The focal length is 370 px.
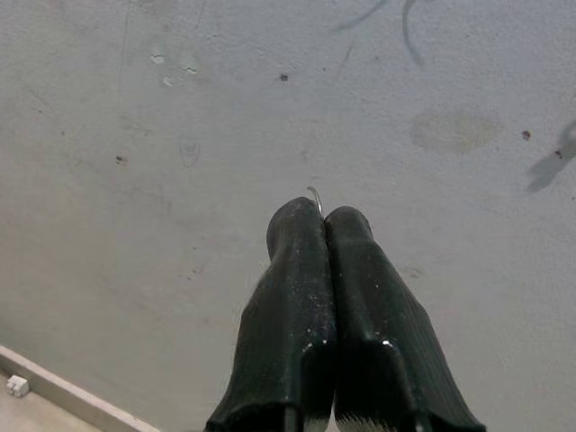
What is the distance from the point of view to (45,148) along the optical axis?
0.518 m

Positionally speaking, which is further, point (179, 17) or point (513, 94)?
point (179, 17)

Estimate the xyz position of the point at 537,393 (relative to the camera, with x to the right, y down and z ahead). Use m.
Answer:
(0.309, 0.227, 0.448)

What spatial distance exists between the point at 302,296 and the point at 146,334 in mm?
645

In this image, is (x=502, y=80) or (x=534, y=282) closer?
(x=502, y=80)

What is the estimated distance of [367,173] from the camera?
0.406 m

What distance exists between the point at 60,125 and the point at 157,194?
0.166 meters

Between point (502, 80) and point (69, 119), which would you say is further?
point (69, 119)

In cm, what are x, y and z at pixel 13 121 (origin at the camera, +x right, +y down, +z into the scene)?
(-39.7, -12.9, 51.5)

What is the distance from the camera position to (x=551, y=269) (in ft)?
1.285

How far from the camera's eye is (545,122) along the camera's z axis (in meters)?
0.342

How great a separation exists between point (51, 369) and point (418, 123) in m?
0.905

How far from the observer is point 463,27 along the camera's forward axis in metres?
0.330

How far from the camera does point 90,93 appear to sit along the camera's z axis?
46.1 cm

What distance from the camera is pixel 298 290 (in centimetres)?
6.3

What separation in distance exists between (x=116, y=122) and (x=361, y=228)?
467 millimetres

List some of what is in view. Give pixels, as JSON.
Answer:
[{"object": "thin curved wire", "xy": [319, 203]}]

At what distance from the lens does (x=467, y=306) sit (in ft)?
1.415
